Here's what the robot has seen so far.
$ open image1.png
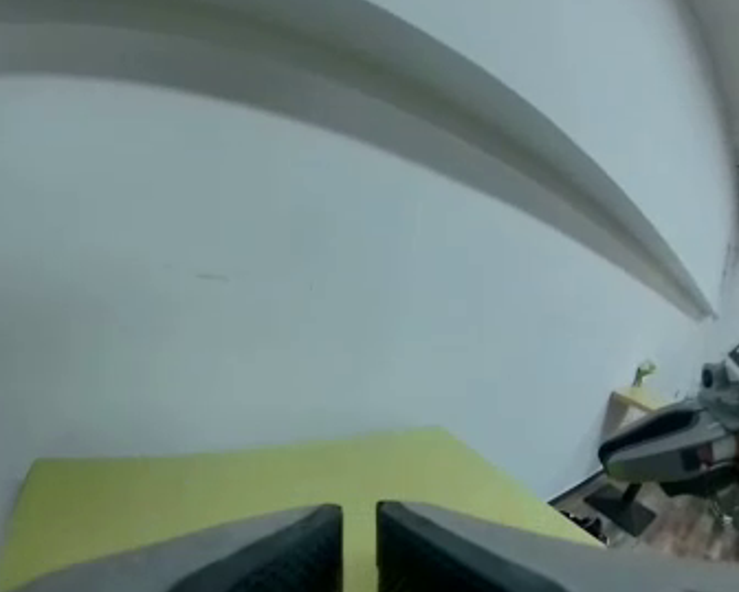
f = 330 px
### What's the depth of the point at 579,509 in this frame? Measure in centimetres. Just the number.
171.1

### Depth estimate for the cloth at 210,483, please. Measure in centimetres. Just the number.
41.1

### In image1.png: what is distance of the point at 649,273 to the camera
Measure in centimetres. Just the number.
149.0

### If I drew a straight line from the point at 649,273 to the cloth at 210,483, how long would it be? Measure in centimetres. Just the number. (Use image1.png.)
208.1

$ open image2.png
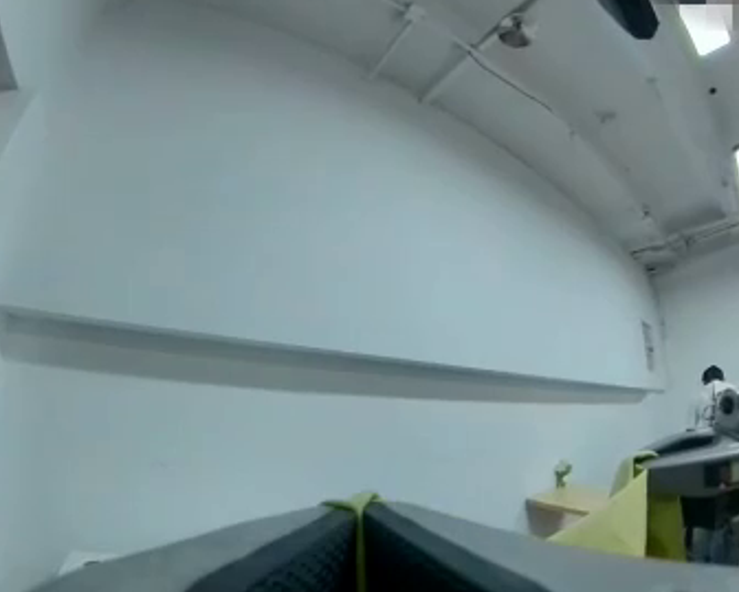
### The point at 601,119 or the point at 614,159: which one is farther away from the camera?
point at 614,159

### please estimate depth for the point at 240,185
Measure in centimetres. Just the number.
118.0

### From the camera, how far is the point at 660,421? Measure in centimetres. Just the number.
340.8

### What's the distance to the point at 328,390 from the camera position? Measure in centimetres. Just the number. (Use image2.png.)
128.3

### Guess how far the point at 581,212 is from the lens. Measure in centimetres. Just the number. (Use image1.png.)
101.0

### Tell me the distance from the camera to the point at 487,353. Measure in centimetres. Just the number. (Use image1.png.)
90.0

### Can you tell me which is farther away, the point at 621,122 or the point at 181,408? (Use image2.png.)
point at 621,122

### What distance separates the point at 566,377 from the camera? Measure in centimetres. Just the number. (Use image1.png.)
119.8

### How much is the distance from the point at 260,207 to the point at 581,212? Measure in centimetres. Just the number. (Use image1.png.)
101.1

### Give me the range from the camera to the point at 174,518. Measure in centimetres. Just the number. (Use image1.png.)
32.6

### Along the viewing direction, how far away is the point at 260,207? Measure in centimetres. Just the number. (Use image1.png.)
54.1

